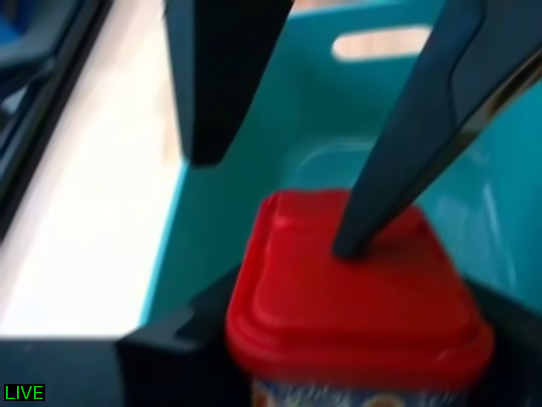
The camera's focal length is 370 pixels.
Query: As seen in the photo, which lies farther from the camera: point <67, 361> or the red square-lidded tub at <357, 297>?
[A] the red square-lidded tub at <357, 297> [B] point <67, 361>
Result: A
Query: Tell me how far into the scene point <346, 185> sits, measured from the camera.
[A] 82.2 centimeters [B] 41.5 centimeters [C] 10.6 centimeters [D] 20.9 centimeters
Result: D
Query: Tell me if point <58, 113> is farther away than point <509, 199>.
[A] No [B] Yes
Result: B
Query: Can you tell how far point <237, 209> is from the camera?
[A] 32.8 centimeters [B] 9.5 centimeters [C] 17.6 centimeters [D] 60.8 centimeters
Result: C
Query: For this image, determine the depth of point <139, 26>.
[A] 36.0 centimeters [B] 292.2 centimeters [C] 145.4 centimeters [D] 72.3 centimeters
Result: A
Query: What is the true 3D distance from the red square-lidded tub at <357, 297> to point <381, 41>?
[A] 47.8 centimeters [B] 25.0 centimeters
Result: B
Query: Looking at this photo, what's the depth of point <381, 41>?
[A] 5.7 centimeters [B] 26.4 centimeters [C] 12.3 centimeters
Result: B
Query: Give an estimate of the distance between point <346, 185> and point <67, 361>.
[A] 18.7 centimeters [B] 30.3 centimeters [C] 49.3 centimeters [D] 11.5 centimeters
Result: A
